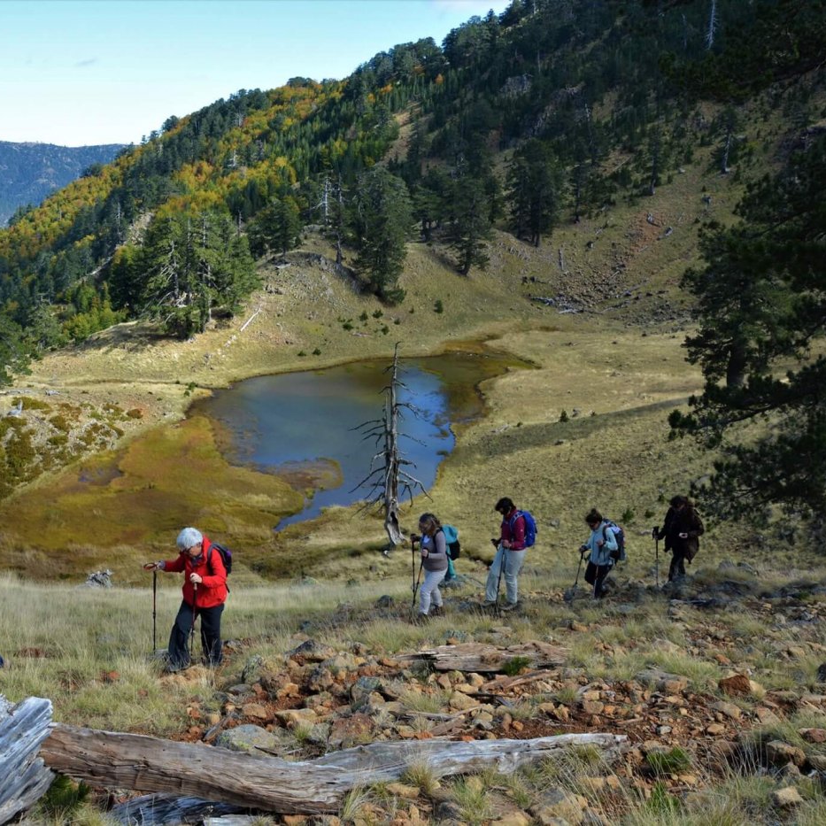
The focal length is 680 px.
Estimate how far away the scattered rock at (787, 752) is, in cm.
489.1
